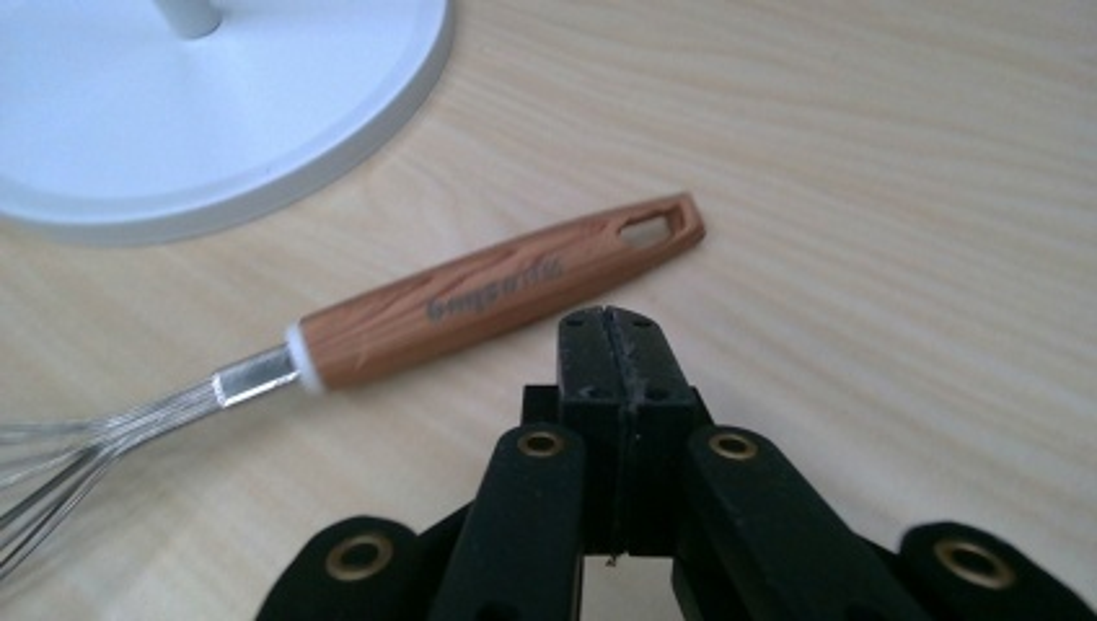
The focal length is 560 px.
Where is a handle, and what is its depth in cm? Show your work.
Position in the image: (477, 296)
Endpoints: (295, 363), (699, 217)
Span in pixels = √((699 − 295)² + (363 − 217)²) = 430 px
Actual span ≈ 12.0 cm
Depth = focal length × actual span / span in pixels = 560 × 12.0 / 430 = 15.6 cm
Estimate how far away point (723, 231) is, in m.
0.18
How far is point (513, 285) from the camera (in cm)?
15.4
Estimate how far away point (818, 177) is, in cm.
18.8
